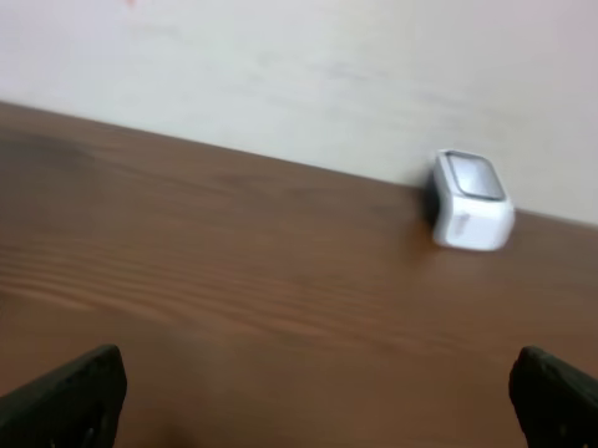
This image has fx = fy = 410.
the spot at x=10, y=197 vs the spot at x=238, y=378, which is further away
[A] the spot at x=10, y=197
[B] the spot at x=238, y=378
Answer:
[A]
the spot at x=422, y=331 vs the spot at x=278, y=225, which is further away
[A] the spot at x=422, y=331
[B] the spot at x=278, y=225
Answer:
[B]
the spot at x=558, y=310 vs the spot at x=92, y=299, which is further away
[A] the spot at x=92, y=299
[B] the spot at x=558, y=310
Answer:
[B]
From where this photo was taken, how far away is the spot at x=546, y=359?
[A] 4.1 cm
[B] 8.1 cm
Answer:
[B]
How far apart are the spot at x=278, y=225 and the spot at x=558, y=310 in real space, point to point?
[A] 33.2 cm
[B] 110.1 cm
[C] 18.2 cm
[D] 60.4 cm
Answer:
[A]
